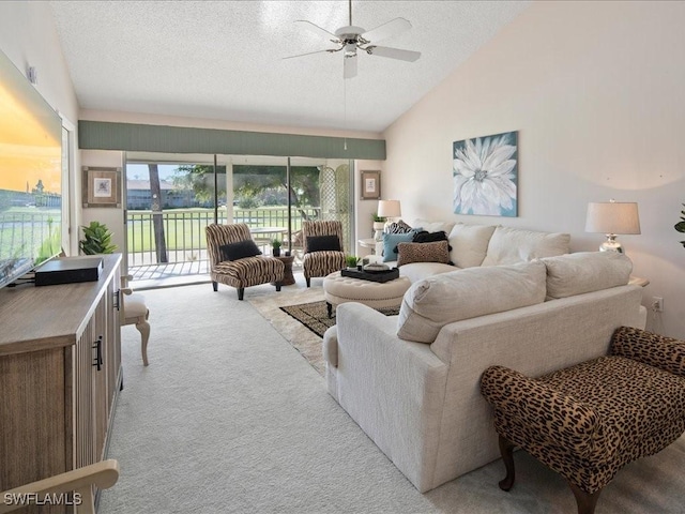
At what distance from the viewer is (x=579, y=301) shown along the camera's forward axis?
2006 millimetres

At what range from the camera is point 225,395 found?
8.75 feet

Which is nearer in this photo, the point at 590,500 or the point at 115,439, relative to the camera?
the point at 590,500

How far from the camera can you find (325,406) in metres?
2.52

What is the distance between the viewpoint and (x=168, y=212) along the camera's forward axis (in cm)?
669

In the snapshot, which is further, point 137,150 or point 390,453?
point 137,150

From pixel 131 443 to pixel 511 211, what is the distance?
14.6ft

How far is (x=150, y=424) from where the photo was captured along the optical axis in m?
2.34

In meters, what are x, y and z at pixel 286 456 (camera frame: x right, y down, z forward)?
(-0.27, 0.98, 2.03)

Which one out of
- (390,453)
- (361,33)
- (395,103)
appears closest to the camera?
(390,453)

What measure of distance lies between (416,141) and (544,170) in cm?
241

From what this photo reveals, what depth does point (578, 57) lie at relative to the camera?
407 centimetres

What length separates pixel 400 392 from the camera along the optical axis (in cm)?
181

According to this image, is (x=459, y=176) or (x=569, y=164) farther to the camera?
(x=459, y=176)

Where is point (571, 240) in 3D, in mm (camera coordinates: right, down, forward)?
(2349, -171, 4270)

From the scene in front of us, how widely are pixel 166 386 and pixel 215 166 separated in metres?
4.53

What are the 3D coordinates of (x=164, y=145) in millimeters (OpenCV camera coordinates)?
(-2502, -1570, 5832)

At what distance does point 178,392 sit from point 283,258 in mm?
3242

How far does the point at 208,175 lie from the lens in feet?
22.0

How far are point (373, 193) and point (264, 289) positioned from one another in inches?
114

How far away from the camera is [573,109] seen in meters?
4.17

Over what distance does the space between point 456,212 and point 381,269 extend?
214 centimetres

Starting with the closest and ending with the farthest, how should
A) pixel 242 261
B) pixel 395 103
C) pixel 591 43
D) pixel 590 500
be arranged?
pixel 590 500, pixel 591 43, pixel 242 261, pixel 395 103
